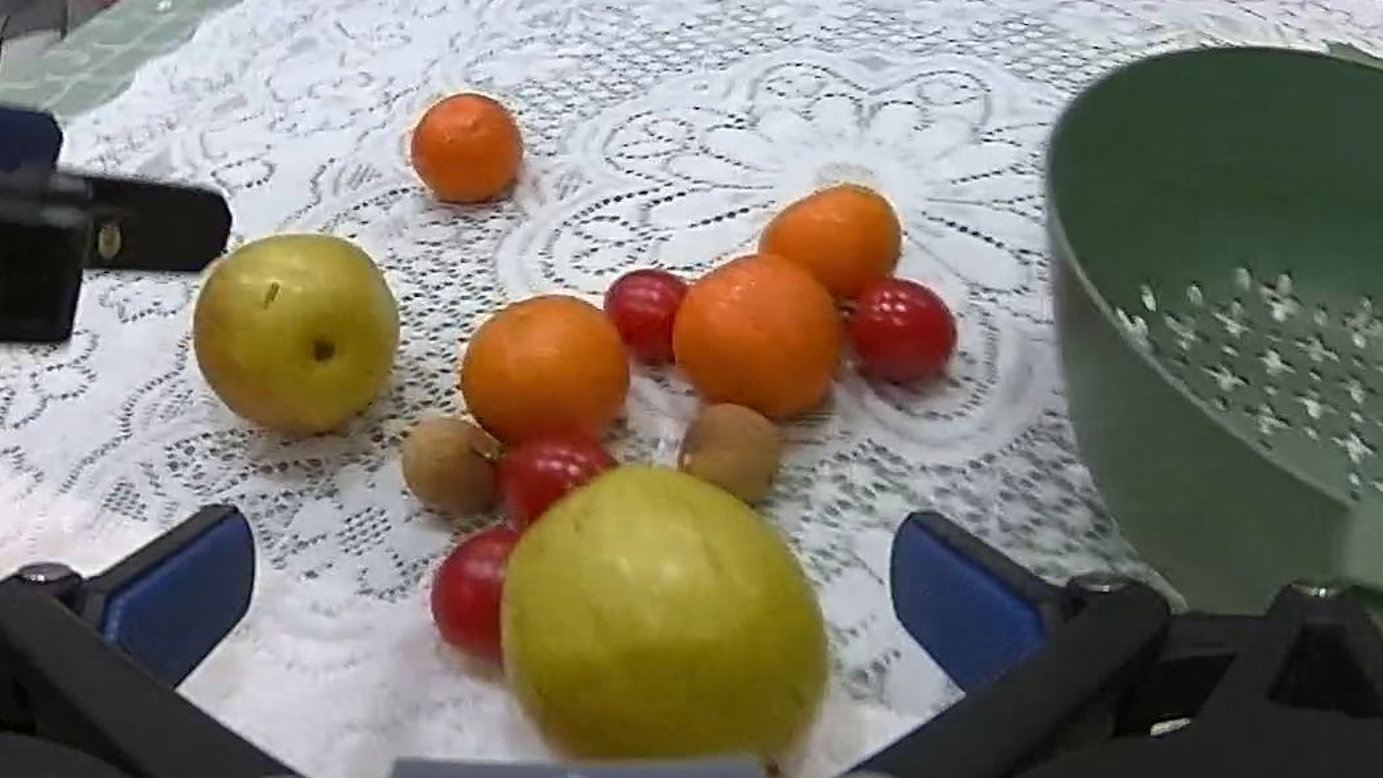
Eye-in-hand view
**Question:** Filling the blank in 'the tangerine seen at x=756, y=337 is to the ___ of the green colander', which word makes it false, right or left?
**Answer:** right

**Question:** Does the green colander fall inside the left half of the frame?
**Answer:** no

